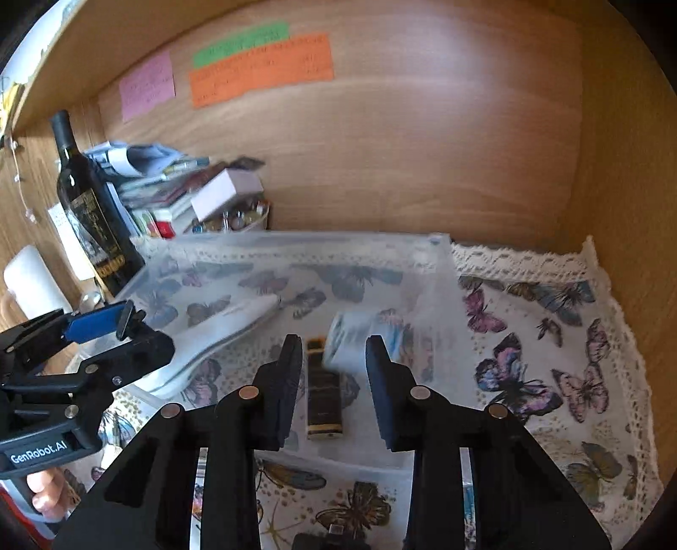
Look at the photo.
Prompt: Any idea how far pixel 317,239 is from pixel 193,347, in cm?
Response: 17.6 cm

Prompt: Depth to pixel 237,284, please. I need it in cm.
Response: 27.4 cm

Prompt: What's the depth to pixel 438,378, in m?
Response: 0.169 m

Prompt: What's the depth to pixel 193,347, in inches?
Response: 7.0 in

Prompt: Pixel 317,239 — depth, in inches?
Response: 11.5 in

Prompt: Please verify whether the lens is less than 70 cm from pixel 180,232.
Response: yes

